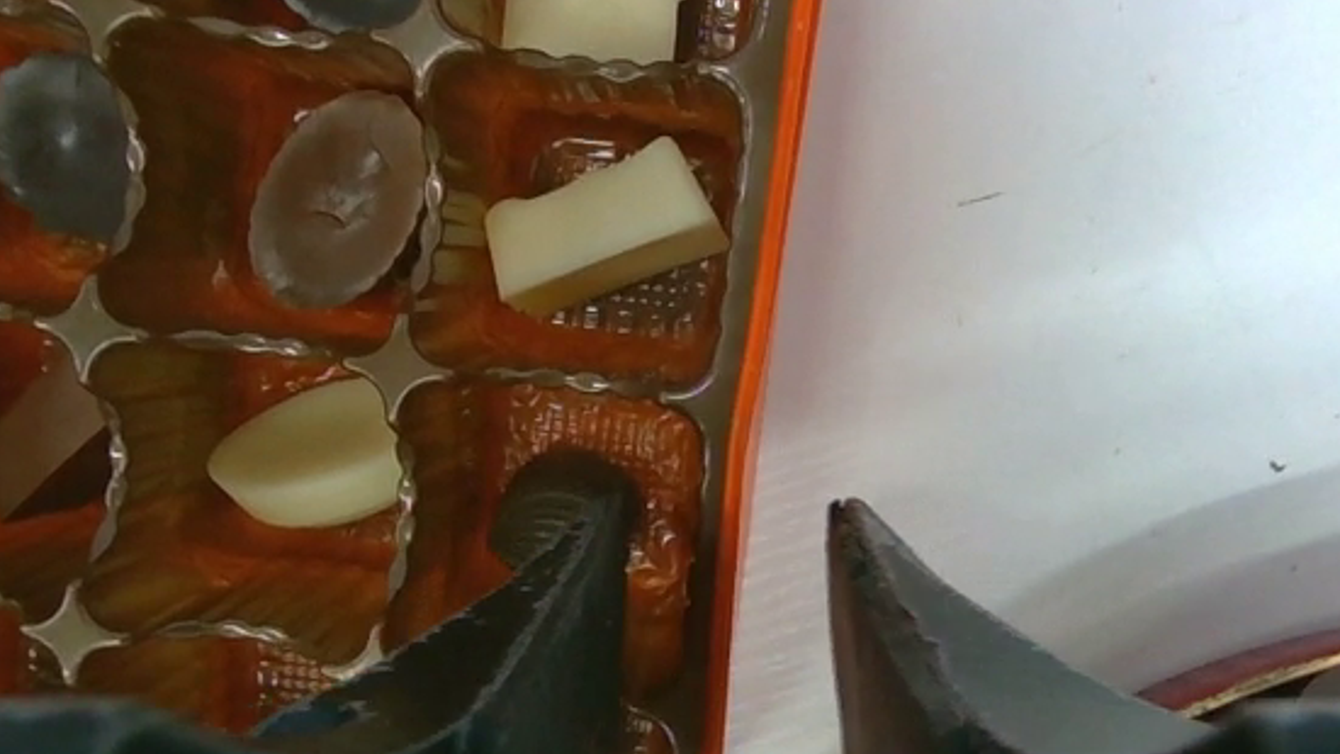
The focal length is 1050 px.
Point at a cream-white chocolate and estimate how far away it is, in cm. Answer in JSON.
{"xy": [305, 468], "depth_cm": 16.8}
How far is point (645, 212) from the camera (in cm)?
16.1
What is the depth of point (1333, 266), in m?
0.18
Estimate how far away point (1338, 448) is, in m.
0.19
